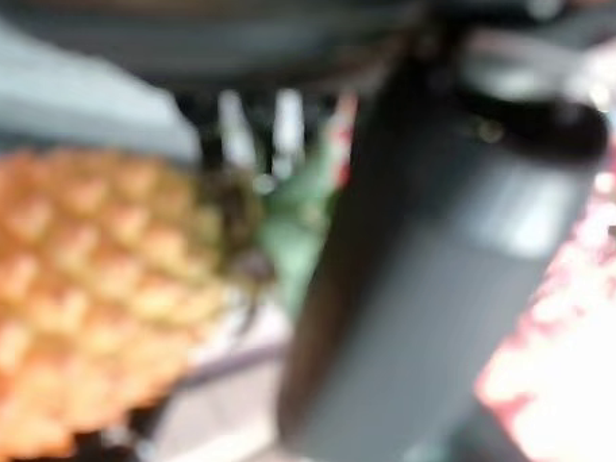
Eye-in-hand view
### Taking the spot at (422, 414) as the reference, how far behind it is the spot at (274, 285) in depth?
~97 millimetres.

### The spot at (103, 358) and the spot at (272, 161): which is further from the camera?
The spot at (272, 161).

### Need depth of the spot at (326, 165) from the camera.
~183 millimetres.

### How far from the camera would you say the spot at (222, 303) is?
~156 millimetres.

### please estimate depth for the spot at (34, 304)
~114 millimetres.

### How much is the distance from the spot at (103, 358) to the spot at (34, 304)?
~26 millimetres.

